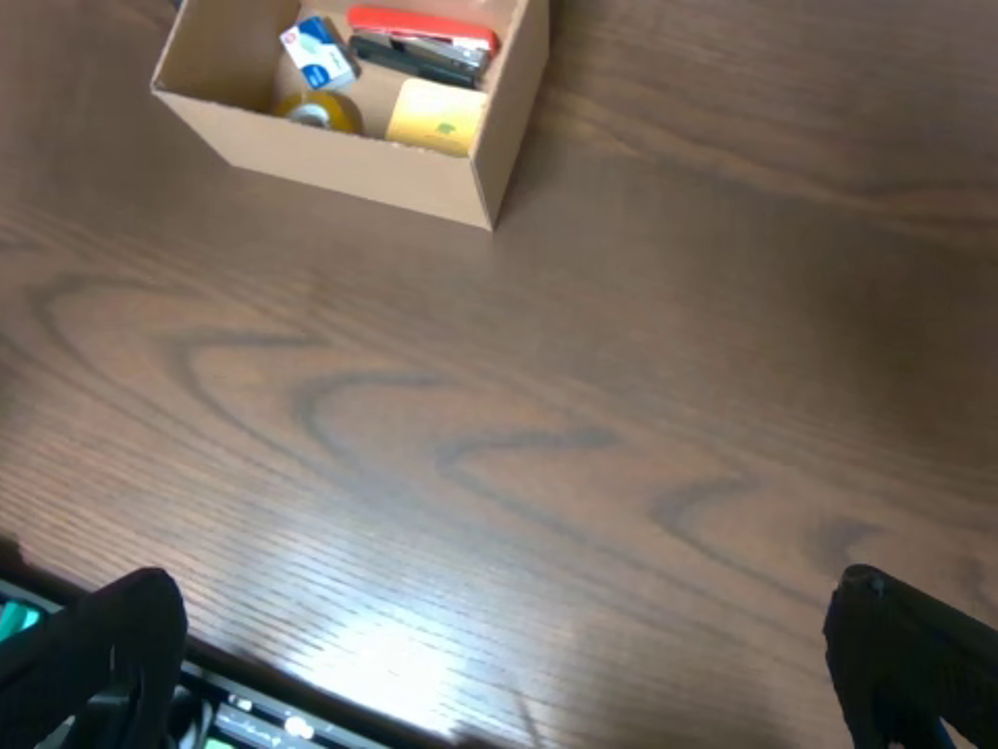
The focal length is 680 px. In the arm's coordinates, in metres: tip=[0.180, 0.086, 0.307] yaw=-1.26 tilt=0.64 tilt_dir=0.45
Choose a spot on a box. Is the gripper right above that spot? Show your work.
Box: at (225, 73)
Spot straight below the gripper: (548, 535)
Gap right in the image: about -0.200 m
Gap up in the image: about 0.283 m
Image right, in the arm's axes = (cos(yaw), sin(yaw)) = (cos(-1.26), sin(-1.26)) = (0.306, -0.952)
Image up, in the arm's axes = (-sin(yaw), cos(yaw)) = (0.952, 0.306)
Move = gap right * image right + gap up * image up = -0.200 * (0.306, -0.952) + 0.283 * (0.952, 0.306) = (0.208, 0.277) m
New position = tip + move = (0.180, 0.086) + (0.208, 0.277) = (0.388, 0.363) m
Distance to move = sqrt(0.208^2 + 0.277^2) = 0.346 m
Lined up (within 0.02 m)? 0.346 >= 0.02, so no
